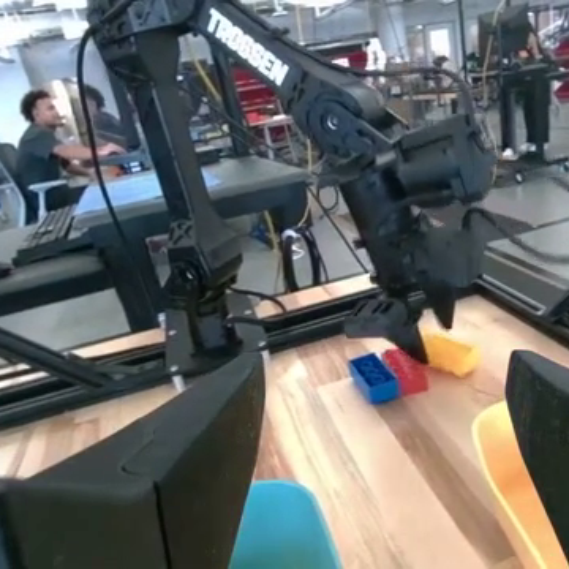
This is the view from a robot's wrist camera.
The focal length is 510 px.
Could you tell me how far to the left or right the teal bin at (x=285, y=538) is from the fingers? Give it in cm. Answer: Left by 4.6 cm
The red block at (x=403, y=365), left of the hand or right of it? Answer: Right
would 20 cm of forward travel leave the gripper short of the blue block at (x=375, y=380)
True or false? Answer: True
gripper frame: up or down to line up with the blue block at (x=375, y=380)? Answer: Down
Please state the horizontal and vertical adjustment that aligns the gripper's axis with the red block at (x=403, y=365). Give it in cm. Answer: Right by 5.7 cm / down by 21.4 cm
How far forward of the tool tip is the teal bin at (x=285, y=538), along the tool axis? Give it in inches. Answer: Around 6.1 in
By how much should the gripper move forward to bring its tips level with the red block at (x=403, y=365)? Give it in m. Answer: Around 0.379 m
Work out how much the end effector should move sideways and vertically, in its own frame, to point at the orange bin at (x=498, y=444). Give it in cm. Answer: Right by 10.2 cm / down by 17.8 cm
